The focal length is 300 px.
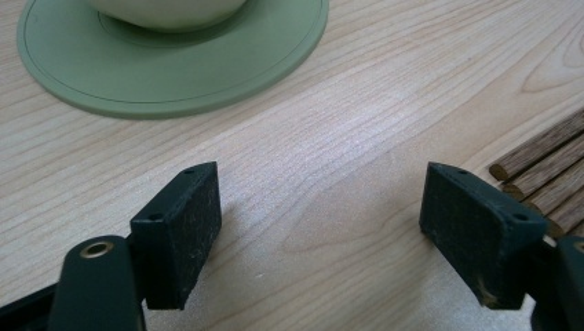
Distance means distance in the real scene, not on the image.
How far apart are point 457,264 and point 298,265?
0.05 metres

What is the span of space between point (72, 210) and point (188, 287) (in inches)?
2.71

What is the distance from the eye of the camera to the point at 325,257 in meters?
0.10

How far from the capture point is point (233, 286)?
0.10 metres

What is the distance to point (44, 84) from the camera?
0.433 feet

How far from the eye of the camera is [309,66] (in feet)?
0.47

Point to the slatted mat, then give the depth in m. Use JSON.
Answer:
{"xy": [544, 166], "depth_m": 0.114}

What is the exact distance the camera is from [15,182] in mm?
112

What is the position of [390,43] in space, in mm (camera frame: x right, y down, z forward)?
(50, -62, 151)

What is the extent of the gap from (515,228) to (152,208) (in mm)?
77

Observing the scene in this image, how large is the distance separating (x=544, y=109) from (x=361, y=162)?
3.46 inches

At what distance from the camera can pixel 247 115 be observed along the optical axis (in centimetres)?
12.8

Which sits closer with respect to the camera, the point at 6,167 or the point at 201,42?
the point at 6,167

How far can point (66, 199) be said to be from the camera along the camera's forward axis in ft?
0.36

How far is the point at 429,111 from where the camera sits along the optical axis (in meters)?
0.13

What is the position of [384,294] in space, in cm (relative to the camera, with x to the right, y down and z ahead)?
(2.9, 4.1, 9.4)

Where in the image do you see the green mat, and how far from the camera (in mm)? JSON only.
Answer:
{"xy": [171, 62], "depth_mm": 138}

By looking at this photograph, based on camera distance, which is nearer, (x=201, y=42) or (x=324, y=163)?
(x=324, y=163)

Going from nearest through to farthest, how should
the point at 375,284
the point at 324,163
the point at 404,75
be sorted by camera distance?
1. the point at 375,284
2. the point at 324,163
3. the point at 404,75
